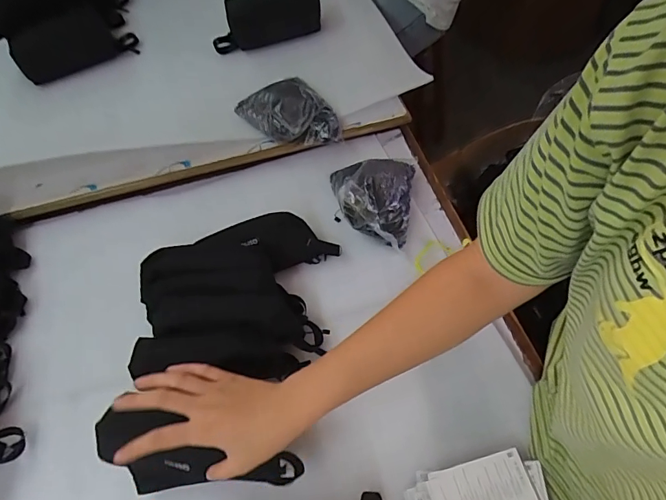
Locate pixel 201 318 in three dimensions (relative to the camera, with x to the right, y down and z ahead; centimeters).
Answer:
(-15.7, 8.2, 53.1)

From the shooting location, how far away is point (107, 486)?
0.558 m

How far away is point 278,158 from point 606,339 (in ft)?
2.030

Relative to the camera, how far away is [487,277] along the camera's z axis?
395mm

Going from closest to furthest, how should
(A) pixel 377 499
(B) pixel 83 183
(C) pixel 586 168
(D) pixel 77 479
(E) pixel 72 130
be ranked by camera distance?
(C) pixel 586 168 → (A) pixel 377 499 → (D) pixel 77 479 → (B) pixel 83 183 → (E) pixel 72 130

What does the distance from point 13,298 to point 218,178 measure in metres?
0.358

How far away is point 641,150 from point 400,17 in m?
1.027

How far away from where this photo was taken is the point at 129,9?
1023 mm

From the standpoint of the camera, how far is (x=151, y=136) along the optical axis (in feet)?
3.655

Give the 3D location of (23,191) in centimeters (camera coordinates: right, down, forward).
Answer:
(-51.3, -9.7, 73.6)

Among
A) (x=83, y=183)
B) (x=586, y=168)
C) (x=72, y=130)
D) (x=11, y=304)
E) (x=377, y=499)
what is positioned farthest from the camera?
(x=72, y=130)

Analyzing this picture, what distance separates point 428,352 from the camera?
1.360 ft

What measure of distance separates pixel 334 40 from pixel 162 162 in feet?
1.905

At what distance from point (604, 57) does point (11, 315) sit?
765 millimetres

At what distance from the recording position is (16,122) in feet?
3.083

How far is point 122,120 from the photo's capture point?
41.59 inches

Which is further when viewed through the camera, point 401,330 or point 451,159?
point 451,159

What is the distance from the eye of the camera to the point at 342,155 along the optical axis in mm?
808

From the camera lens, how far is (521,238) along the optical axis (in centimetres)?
31.9

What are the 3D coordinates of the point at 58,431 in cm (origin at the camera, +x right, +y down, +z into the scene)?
(-35.2, 23.3, 56.9)

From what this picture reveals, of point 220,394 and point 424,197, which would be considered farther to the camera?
point 424,197

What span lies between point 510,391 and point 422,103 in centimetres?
121.4

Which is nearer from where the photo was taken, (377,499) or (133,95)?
(377,499)
